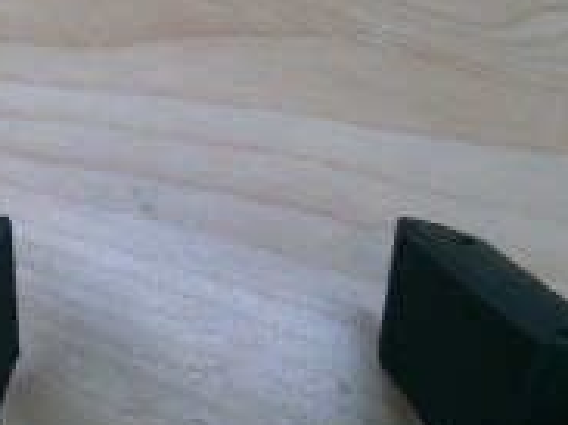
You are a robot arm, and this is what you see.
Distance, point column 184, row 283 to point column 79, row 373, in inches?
0.9 inches
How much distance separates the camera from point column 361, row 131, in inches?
5.4 inches
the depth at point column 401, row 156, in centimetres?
13.5 centimetres
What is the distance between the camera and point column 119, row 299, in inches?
4.4 inches
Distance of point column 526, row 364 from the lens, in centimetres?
7.5 centimetres
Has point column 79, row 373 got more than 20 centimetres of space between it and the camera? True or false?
false
